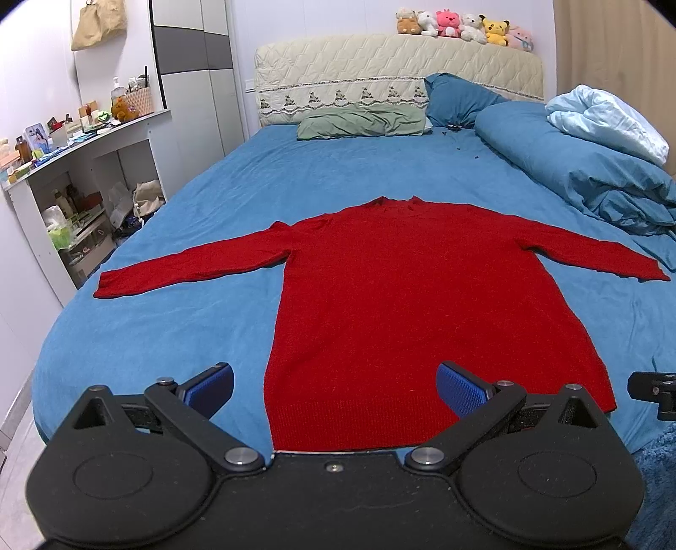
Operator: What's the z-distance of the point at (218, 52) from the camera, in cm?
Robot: Close to 133.8 cm.
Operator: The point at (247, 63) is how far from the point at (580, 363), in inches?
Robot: ~85.6 in
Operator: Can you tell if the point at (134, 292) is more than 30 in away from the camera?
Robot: no
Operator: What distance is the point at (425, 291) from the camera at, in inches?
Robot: Roughly 17.1 in from the viewpoint.
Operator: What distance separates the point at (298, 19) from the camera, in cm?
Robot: I'd say 141.1 cm.
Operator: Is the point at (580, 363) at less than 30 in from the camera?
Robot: yes
